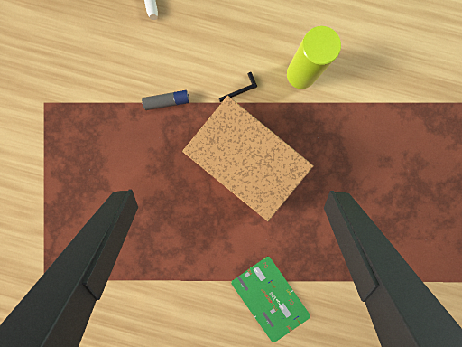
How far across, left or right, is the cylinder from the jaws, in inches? 2.9 in to the right
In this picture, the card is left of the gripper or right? Right
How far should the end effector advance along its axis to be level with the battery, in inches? Approx. 7.0 in
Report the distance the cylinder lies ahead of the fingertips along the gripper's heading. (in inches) Approx. 6.2 in
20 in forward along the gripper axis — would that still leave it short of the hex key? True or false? False
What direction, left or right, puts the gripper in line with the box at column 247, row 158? Right
